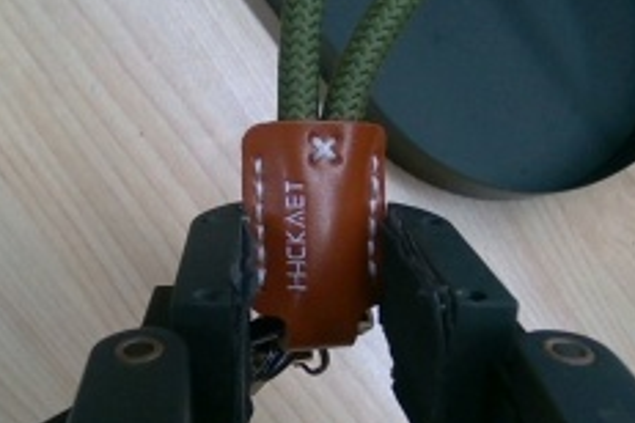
### Is a right pan the correct fix for the dark oval tray at pixel (548, 64) being off-centre?
yes

### If the camera rolled a full turn around its lens axis, which side of the image would the dark oval tray at pixel (548, 64) be on, right or left?
right

